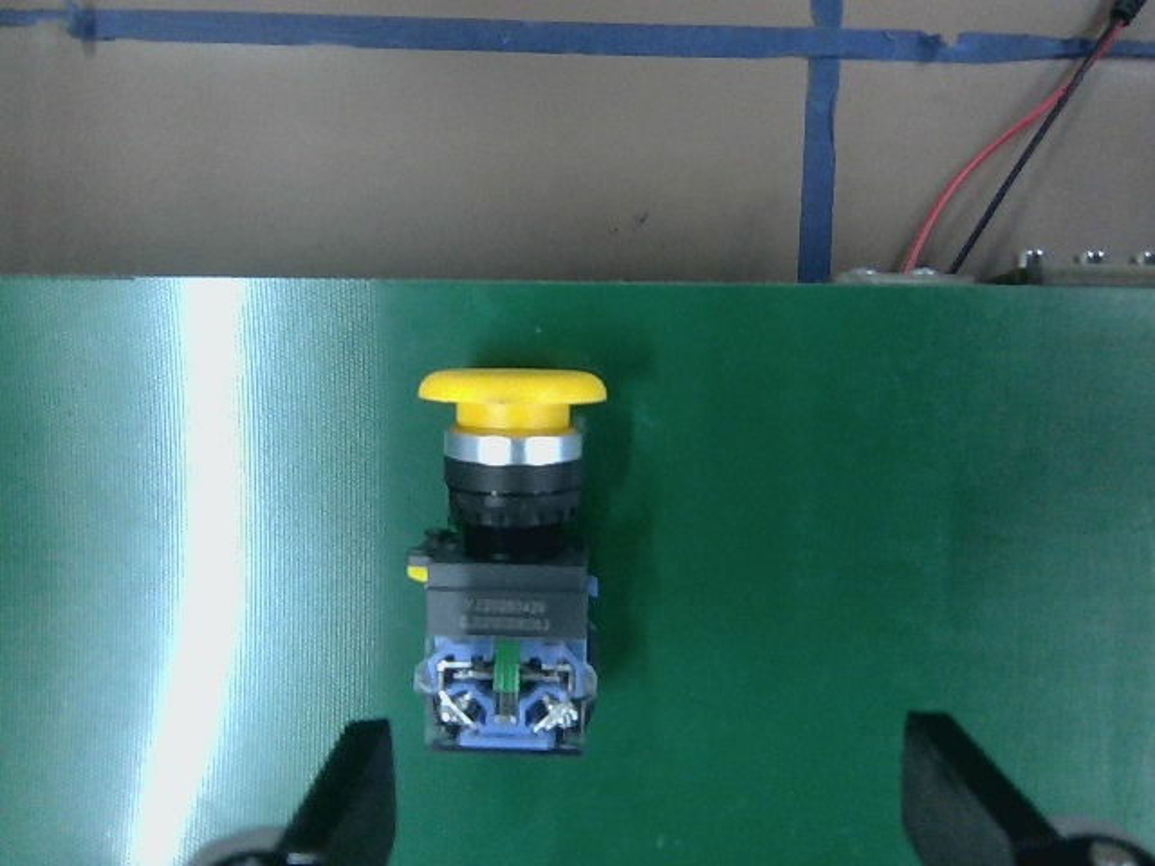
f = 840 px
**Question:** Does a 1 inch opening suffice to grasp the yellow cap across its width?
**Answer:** yep

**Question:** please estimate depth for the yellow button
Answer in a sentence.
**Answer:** The distance between the camera and the yellow button comes out to 7 inches.

